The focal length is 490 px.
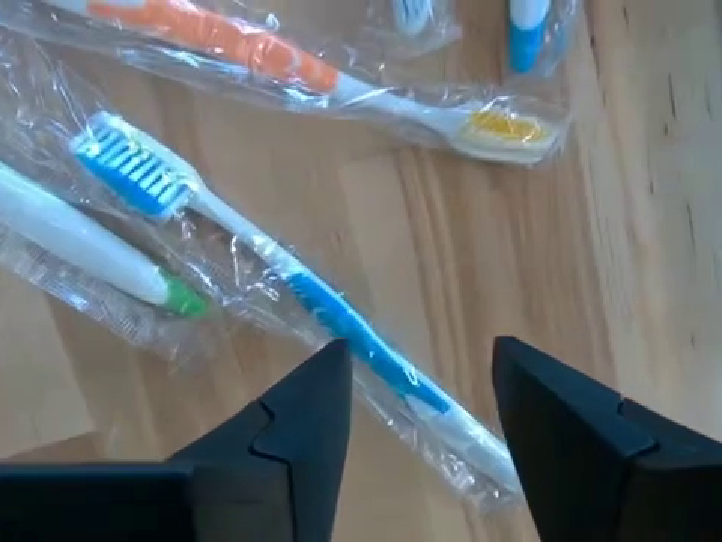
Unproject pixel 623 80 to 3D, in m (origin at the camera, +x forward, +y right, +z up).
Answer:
(0.149, 0.082, 0.060)

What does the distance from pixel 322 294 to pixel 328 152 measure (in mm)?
40

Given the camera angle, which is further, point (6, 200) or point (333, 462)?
point (6, 200)

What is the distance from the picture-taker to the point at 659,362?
16.2 centimetres

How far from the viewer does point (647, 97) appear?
0.494 feet

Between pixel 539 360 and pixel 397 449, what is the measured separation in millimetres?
77

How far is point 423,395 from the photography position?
0.145 metres

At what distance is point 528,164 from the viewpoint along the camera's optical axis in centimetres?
14.6

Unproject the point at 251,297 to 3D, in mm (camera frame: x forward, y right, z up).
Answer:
(141, -31, -7)

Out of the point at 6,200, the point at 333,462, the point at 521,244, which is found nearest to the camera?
the point at 333,462

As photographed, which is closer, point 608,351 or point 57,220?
point 57,220

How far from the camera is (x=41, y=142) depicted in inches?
5.09

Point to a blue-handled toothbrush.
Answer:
(346, 322)

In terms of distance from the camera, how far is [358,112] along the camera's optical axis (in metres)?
0.139

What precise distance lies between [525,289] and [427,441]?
57 millimetres

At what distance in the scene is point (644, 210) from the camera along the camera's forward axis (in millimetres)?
155

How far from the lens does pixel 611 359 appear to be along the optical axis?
15.9 centimetres

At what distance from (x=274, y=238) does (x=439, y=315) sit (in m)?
0.055
